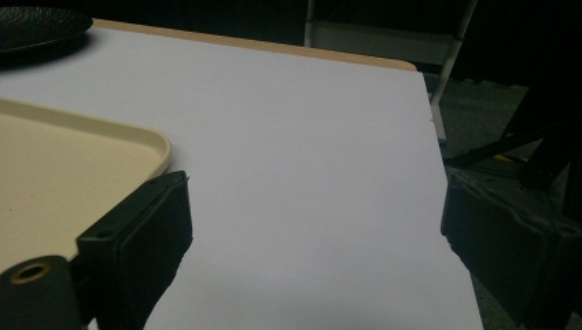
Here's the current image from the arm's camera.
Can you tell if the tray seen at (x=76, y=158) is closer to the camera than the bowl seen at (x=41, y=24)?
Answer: Yes.
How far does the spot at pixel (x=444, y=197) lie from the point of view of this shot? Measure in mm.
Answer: 216 mm from the camera.
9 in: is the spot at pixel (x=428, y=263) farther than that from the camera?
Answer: No.
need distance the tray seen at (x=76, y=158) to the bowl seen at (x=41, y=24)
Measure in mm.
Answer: Close to 354 mm.
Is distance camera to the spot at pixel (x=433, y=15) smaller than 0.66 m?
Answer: No.
